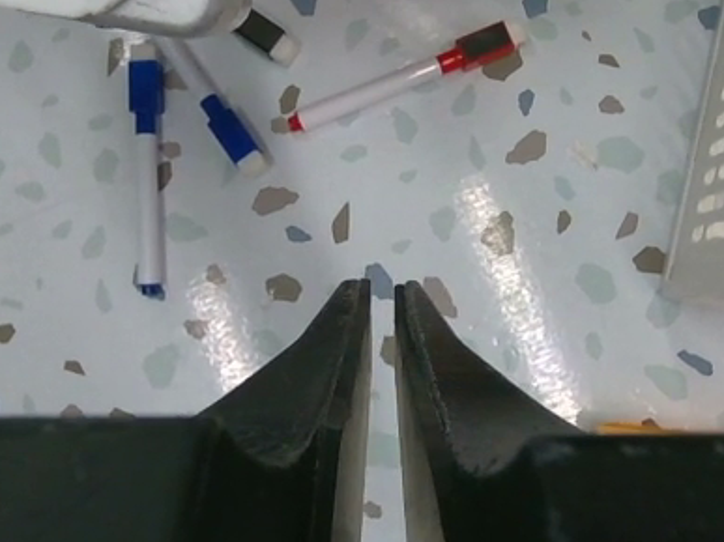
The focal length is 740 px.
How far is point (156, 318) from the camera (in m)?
0.325
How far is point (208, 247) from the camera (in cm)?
32.7
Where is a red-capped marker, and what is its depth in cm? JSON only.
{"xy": [498, 40], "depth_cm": 32.1}
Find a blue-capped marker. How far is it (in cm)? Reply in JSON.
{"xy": [144, 71], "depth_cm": 32.5}
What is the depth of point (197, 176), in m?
0.331
